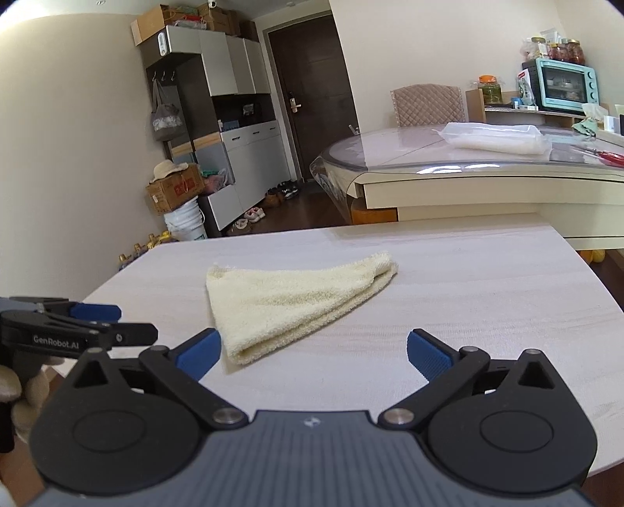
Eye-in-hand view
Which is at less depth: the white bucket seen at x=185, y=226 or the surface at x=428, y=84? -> the surface at x=428, y=84
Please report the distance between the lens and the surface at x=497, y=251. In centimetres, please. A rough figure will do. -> 31 centimeters
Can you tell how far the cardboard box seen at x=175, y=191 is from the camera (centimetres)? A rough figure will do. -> 192 centimeters
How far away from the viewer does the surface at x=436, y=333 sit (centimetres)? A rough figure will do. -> 22 centimeters
